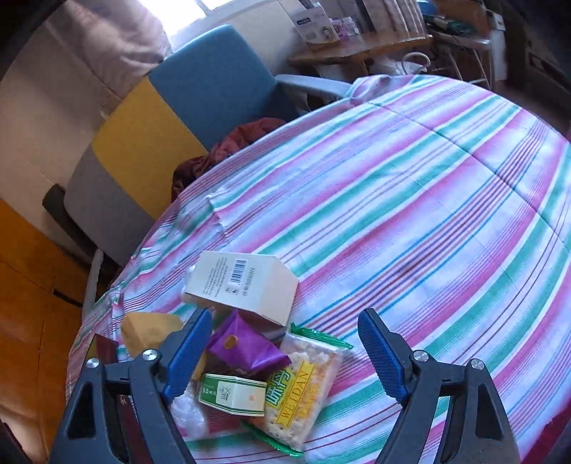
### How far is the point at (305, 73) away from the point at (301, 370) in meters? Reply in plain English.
Roughly 1.230m in a straight line.

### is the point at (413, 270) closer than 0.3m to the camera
Yes

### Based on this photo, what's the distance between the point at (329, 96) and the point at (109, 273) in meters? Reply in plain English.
Straight line: 1.261m.

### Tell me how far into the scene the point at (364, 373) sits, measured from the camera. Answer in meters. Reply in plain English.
It's about 0.144m away.

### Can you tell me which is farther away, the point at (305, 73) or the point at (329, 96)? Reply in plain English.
The point at (305, 73) is the more distant one.

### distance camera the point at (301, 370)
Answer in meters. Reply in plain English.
The point at (301, 370) sits about 0.149m away.

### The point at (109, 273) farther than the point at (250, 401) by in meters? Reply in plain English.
The point at (109, 273) is farther by 0.766m.

